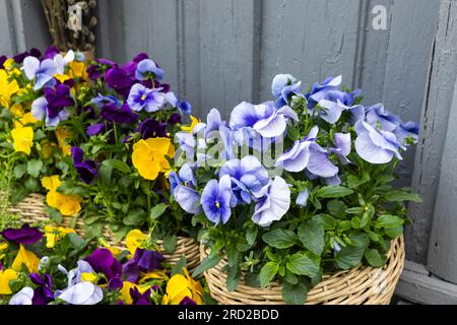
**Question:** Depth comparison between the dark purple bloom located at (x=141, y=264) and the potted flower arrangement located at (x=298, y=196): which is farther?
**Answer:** My answer is the dark purple bloom.

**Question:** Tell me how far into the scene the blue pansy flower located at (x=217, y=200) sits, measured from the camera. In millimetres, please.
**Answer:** Maybe 886 mm.

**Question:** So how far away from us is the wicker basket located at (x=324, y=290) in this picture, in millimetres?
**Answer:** Looks like 892 mm.

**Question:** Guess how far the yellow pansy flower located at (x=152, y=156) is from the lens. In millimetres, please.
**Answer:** About 1065 mm.

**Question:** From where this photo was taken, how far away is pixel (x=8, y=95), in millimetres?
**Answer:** Estimated at 1202 mm.

